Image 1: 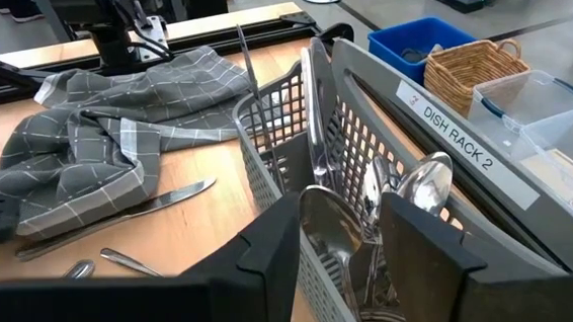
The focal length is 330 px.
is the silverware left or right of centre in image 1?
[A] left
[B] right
A
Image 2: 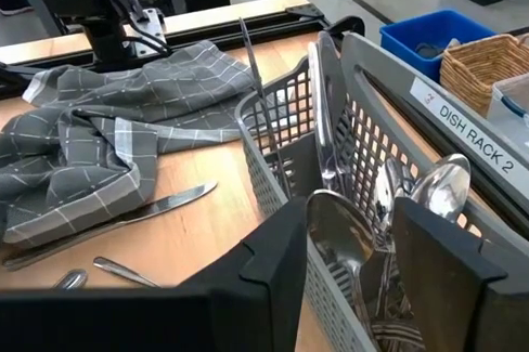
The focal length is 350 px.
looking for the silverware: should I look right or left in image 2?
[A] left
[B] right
A
